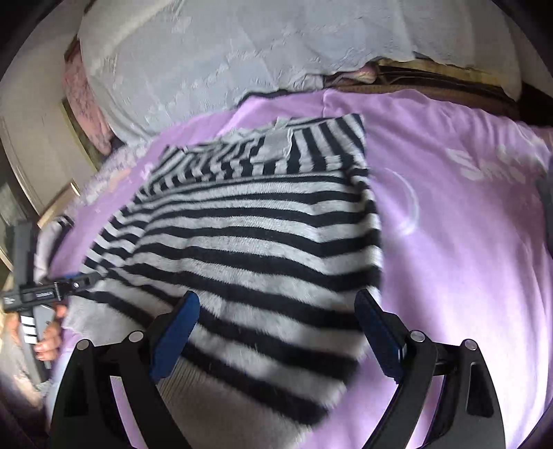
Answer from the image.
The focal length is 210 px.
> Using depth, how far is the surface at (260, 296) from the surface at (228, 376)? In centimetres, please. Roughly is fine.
~6 centimetres
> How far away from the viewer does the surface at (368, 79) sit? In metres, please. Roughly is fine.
~0.47 metres
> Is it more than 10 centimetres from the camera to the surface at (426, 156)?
Yep
